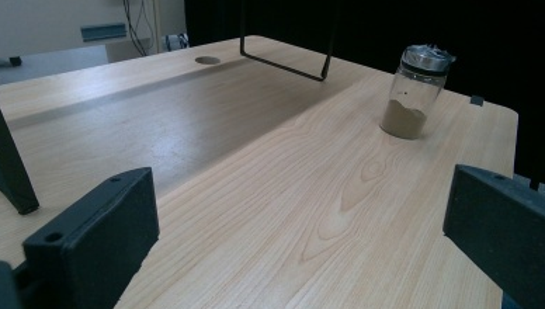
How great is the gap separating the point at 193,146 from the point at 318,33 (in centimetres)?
113.2

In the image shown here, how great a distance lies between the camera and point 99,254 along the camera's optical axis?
0.063 meters

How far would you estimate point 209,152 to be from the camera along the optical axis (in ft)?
1.196

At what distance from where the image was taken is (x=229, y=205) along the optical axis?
0.962ft

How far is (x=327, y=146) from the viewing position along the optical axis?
15.80 inches

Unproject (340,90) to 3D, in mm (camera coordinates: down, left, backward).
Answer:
(-119, -126, -571)

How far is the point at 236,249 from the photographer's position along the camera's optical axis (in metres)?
0.252

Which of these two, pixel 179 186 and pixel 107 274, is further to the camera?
pixel 179 186

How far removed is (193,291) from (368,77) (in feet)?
1.855

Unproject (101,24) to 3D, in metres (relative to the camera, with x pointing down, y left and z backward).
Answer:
(-0.620, 0.814, -1.447)

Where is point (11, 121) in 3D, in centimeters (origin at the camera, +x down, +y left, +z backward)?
(-4.2, 32.8, -37.8)

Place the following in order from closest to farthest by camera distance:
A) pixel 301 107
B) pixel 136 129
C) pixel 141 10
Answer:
pixel 136 129
pixel 301 107
pixel 141 10

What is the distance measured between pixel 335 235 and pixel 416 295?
7.8cm

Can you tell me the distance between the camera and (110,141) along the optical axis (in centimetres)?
36.4

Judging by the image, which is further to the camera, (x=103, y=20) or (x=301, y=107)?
(x=103, y=20)

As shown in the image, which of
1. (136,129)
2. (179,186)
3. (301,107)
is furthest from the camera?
(301,107)

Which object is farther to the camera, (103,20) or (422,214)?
(103,20)

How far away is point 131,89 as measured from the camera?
486mm

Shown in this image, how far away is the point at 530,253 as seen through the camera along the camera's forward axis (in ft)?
0.223

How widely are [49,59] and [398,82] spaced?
8.606ft

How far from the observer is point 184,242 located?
253mm

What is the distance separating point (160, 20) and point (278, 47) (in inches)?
45.85

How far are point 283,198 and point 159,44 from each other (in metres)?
1.660
